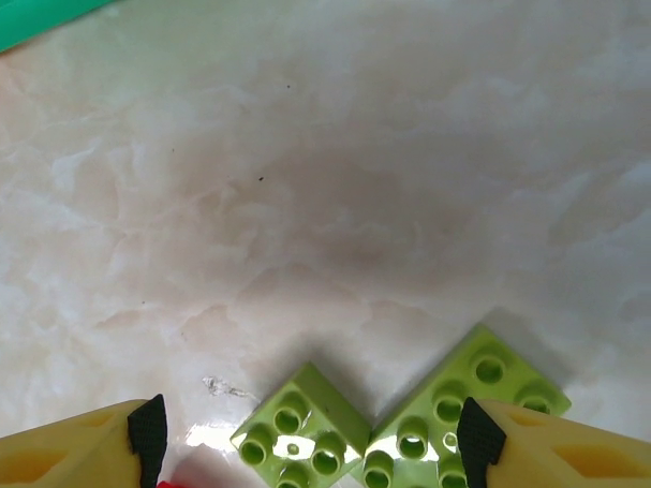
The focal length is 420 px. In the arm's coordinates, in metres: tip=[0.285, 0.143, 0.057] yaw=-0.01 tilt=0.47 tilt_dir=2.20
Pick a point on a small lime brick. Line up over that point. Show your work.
Small lime brick: at (301, 430)
Where the gripper would land: (353, 356)
Offset right in the picture ≈ -0.013 m
Offset up in the picture ≈ -0.019 m
Picture right, in the arm's axes = (cos(yaw), sin(yaw)) = (cos(-0.01), sin(-0.01)) = (1.000, -0.010)
Picture up, in the arm's axes = (-sin(yaw), cos(yaw)) = (0.010, 1.000)
Move = offset right · picture right + offset up · picture up = -0.013 · (1.000, -0.010) + (-0.019) · (0.010, 1.000) = (-0.013, -0.019) m
Goal = tip + move = (0.285, 0.143) + (-0.013, -0.019) = (0.272, 0.124) m
Length of the move = √((-0.013)² + (-0.019)²) = 0.023 m
Lined up to begin with (within 0.02 m)? 0.023 ≥ 0.02, so no
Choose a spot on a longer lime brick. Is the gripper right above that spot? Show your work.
Longer lime brick: at (447, 417)
Where the gripper would land: (353, 356)
Offset right in the picture ≈ 0.030 m
Offset up in the picture ≈ -0.013 m
Picture right, in the arm's axes = (cos(yaw), sin(yaw)) = (cos(-0.01), sin(-0.01)) = (1.000, -0.010)
Picture up, in the arm's axes = (-sin(yaw), cos(yaw)) = (0.010, 1.000)
Move = offset right · picture right + offset up · picture up = 0.030 · (1.000, -0.010) + (-0.013) · (0.010, 1.000) = (0.030, -0.013) m
Goal = tip + move = (0.285, 0.143) + (0.030, -0.013) = (0.315, 0.130) m
Length of the move = √(0.030² + (-0.013)²) = 0.033 m
Lined up (within 0.02 m)? 0.033 ≥ 0.02, so no
